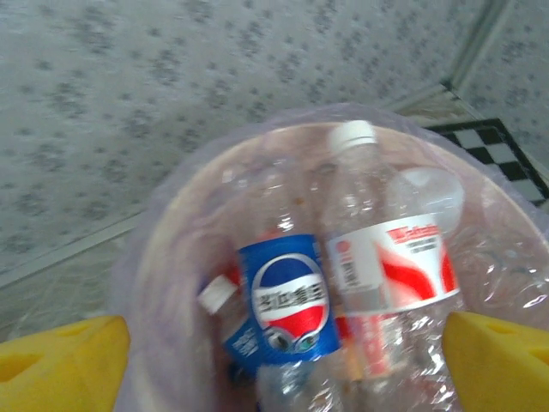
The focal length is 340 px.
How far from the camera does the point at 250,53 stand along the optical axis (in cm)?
45.1

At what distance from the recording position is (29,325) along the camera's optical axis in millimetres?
470

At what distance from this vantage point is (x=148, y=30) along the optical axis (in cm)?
36.2

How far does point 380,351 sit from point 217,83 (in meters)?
0.394

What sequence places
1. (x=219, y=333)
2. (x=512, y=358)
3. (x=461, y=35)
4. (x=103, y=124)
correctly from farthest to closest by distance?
(x=461, y=35) > (x=103, y=124) > (x=219, y=333) > (x=512, y=358)

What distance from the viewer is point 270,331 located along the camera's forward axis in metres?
0.209

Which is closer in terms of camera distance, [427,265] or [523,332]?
[523,332]

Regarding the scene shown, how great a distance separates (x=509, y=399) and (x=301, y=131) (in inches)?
8.02

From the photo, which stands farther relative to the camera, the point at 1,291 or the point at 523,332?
the point at 1,291

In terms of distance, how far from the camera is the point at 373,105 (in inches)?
27.44

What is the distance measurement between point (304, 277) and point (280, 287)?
0.017m

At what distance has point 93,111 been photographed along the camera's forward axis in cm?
40.0

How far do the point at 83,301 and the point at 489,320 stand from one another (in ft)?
1.768

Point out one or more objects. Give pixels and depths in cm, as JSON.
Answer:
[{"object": "bin", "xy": [164, 257], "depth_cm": 21.3}]

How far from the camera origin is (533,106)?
644 mm

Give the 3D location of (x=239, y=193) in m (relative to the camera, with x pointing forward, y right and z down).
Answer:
(0.247, -0.028, -0.009)

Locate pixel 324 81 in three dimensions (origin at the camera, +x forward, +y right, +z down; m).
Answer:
(0.567, 0.078, -0.210)

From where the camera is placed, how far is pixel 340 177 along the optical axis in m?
0.225
